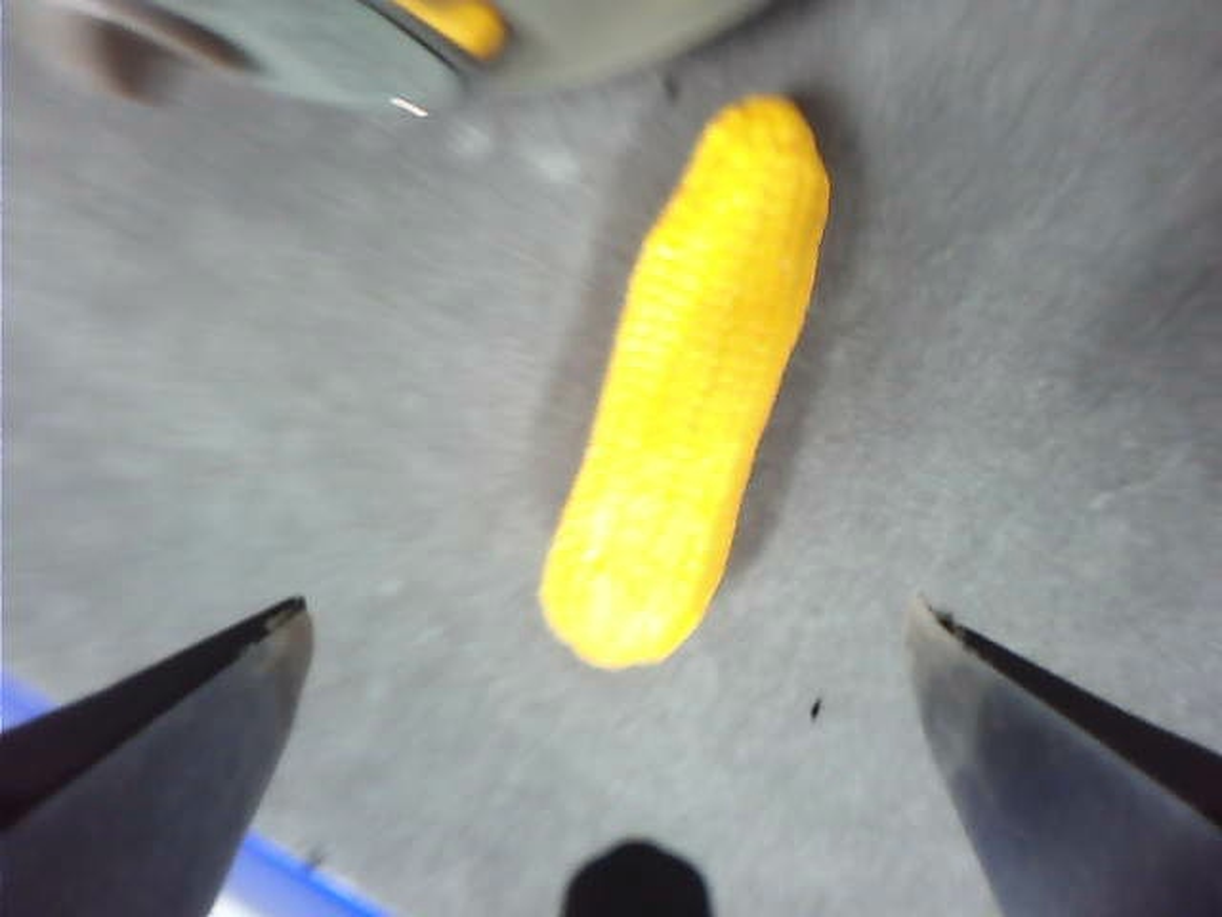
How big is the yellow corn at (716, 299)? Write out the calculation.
Real size: about 13.7 cm
Opposite edges: (599, 666), (781, 98)
Apparent size = sqrt((781 - 599)^2 + (666 - 98)^2) = 596 px
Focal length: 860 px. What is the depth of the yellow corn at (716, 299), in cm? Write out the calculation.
Distance from the camera = focal length * real size / apparent size = 860 * 13.7 / 596 = 19.8 cm
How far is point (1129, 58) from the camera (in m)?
0.194
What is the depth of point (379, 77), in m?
0.160
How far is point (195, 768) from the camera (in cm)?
7.7
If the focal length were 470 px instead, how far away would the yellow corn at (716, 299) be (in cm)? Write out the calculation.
Distance from the camera = focal length * real size / apparent size = 470 * 13.7 / 596 = 10.8 cm
